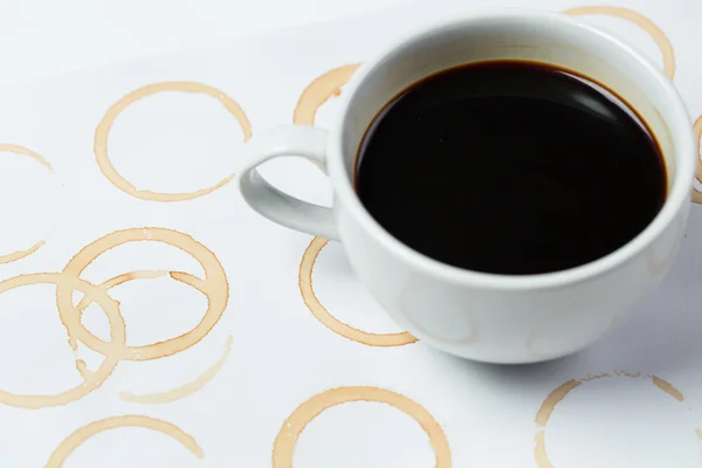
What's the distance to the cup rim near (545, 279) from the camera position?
0.359 metres.
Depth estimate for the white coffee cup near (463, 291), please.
0.363 metres.
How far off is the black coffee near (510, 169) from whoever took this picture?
0.401 metres.
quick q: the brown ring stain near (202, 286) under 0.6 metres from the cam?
Yes.
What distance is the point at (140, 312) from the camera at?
0.432 metres.
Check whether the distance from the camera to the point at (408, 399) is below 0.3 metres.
No.
